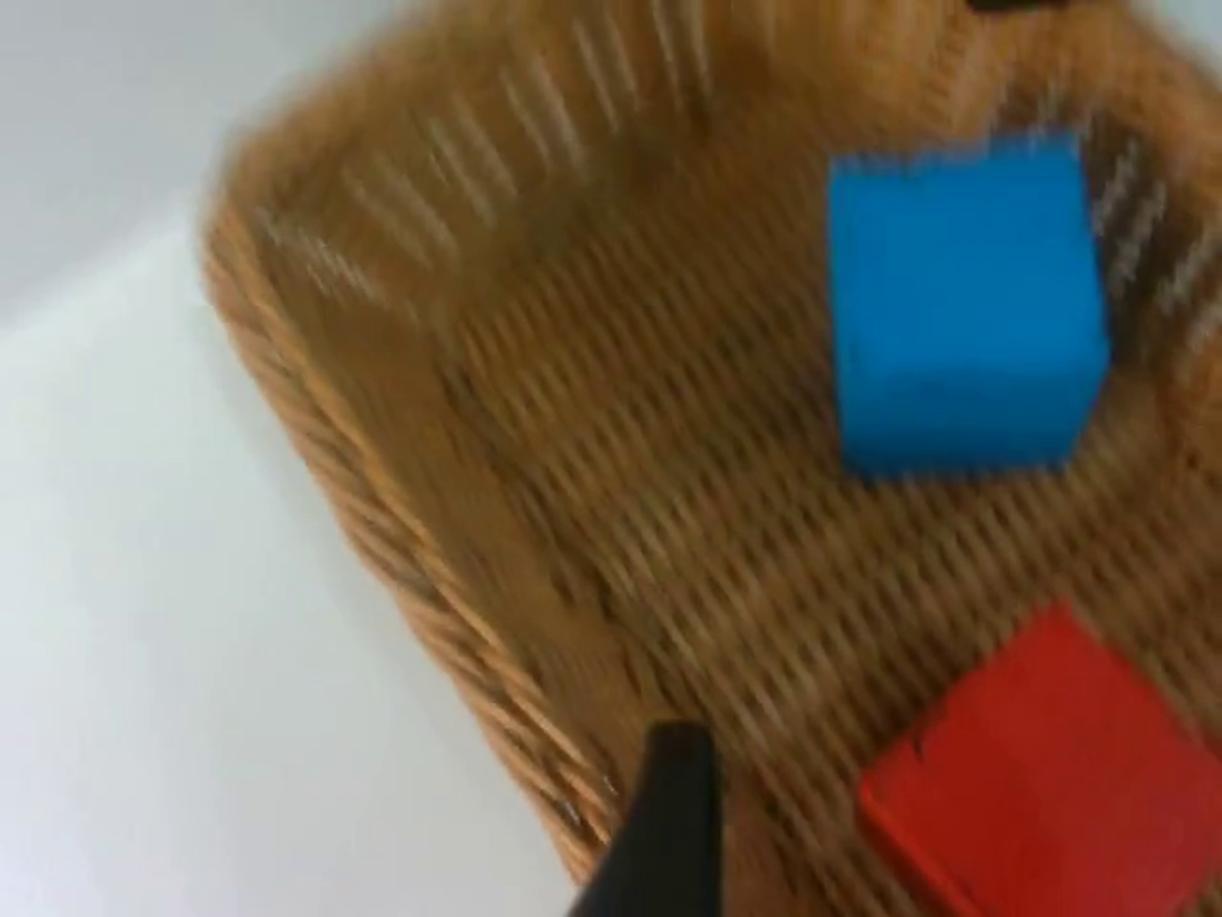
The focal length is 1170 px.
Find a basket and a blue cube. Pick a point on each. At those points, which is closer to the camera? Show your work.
Basket: at (520, 268), depth ≈ 31.9 cm
Blue cube: at (969, 314), depth ≈ 23.3 cm
Compare the depths: 23.3 < 31.9
Answer: blue cube
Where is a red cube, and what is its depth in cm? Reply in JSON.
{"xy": [1051, 793], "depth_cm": 20.4}
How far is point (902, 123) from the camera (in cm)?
30.7
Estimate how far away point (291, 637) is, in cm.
31.2
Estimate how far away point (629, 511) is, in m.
0.290
